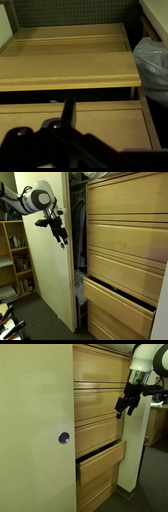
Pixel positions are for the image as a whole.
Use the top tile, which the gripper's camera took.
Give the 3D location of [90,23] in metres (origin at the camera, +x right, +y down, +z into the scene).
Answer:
(0.040, -0.366, 1.219)

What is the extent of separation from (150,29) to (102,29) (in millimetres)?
267

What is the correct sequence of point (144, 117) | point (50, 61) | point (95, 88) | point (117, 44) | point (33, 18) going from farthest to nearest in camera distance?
1. point (33, 18)
2. point (117, 44)
3. point (50, 61)
4. point (95, 88)
5. point (144, 117)

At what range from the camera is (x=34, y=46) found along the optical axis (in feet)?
3.361

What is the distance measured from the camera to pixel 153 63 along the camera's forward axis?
749mm

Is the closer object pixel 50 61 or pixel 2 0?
pixel 50 61

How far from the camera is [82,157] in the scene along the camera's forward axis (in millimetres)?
88

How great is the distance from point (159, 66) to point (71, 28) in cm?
63.9

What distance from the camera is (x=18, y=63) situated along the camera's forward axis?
743 millimetres

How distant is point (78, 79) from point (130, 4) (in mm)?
734

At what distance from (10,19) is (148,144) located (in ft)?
3.428

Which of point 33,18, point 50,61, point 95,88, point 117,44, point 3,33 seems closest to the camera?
point 95,88

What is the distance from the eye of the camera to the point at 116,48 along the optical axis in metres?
0.932

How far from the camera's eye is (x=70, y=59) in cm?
73.4

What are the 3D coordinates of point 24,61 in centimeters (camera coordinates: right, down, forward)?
(-21.8, -8.5, 75.1)

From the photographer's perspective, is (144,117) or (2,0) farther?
(2,0)

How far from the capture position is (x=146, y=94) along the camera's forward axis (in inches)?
31.15

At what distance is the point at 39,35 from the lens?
114.1 cm

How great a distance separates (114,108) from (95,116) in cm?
6.6

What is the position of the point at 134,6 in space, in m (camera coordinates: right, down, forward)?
(0.293, -0.447, 1.145)

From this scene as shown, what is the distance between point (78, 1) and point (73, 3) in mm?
27

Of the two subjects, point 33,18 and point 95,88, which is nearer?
point 95,88

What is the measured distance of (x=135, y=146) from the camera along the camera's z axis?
483 mm
